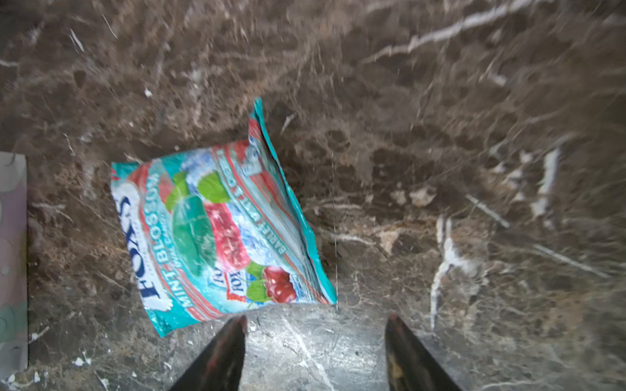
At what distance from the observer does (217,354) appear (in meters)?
0.071

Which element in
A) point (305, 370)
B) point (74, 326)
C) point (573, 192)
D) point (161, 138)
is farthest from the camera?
point (74, 326)

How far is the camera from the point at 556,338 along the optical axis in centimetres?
13.9

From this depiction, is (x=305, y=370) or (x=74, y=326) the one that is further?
(x=74, y=326)

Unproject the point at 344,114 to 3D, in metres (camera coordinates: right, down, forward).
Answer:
(0.023, -0.055, 0.170)

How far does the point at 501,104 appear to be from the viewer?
0.147 metres

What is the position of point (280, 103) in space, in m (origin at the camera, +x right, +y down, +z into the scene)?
(-0.025, -0.067, 0.181)

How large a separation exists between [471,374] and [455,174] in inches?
4.80

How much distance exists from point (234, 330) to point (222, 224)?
0.078m

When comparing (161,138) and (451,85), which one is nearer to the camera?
(451,85)

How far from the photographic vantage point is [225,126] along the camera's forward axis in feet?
0.629

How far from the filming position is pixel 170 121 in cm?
20.4

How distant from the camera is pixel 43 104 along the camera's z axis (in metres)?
0.241

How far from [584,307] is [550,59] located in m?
0.141

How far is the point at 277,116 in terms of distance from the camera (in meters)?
0.182

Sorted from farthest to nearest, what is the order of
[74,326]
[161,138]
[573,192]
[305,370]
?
[74,326], [161,138], [305,370], [573,192]

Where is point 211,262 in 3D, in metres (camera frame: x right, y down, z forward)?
(-0.067, 0.042, 0.156)

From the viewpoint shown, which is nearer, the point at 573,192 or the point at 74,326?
the point at 573,192

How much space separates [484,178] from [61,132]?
1.232ft

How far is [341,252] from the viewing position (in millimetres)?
170

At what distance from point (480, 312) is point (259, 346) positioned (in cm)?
16.0

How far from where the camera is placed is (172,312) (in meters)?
0.179

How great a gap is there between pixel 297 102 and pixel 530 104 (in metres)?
0.151
